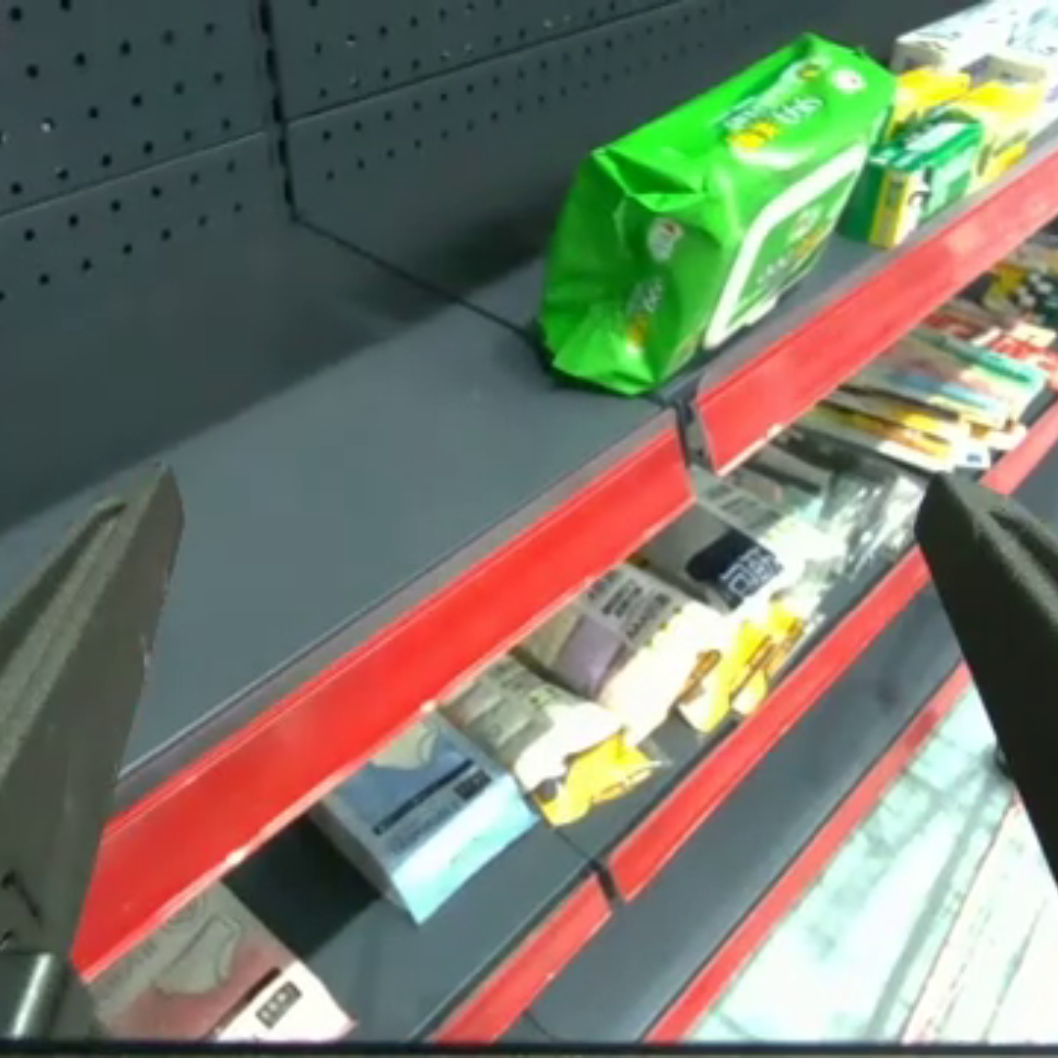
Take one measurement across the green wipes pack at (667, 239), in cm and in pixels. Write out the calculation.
True span ~ 20.3 cm
Edges: (540, 324), (891, 93)
Apparent span = sqrt((891 - 540)**2 + (324 - 93)**2) = 420 px
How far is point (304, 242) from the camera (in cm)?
60.1
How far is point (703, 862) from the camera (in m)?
1.140
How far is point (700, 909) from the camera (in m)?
1.103
